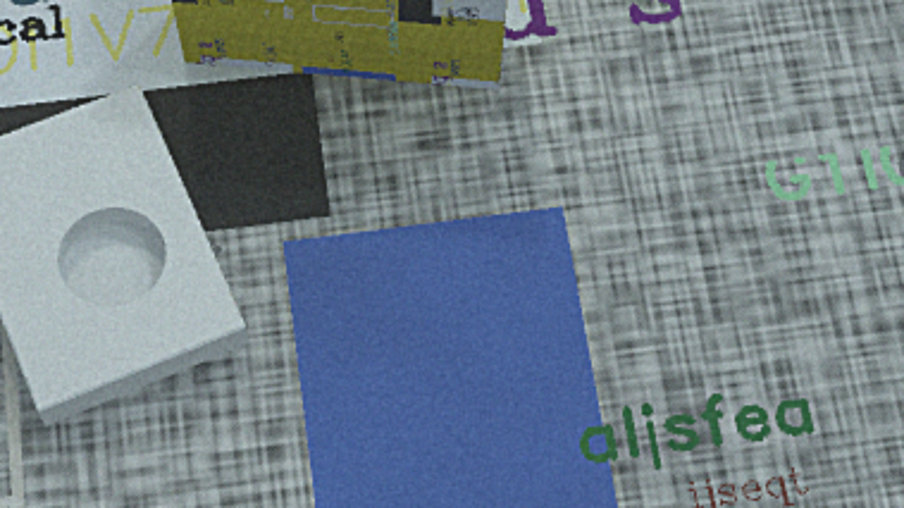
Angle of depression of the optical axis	67°
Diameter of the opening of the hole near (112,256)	2 centimetres
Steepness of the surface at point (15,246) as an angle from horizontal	0°
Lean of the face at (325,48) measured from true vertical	0°
